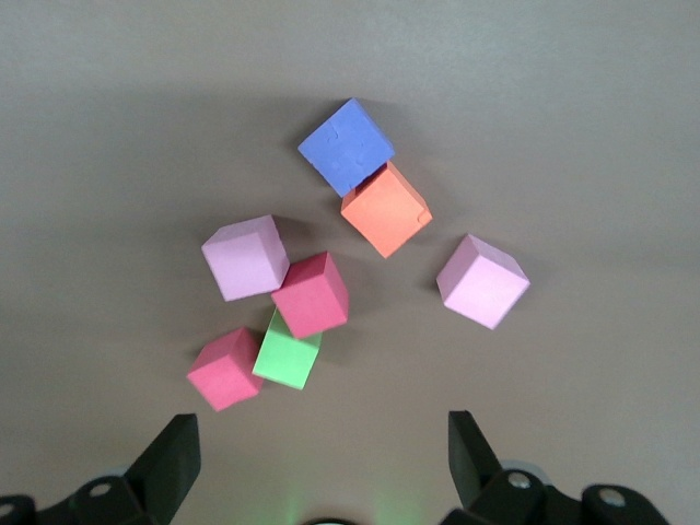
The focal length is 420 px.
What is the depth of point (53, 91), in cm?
41.1
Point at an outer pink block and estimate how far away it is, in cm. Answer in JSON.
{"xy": [481, 281], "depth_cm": 41.0}
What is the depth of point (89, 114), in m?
0.417
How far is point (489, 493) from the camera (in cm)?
10.0
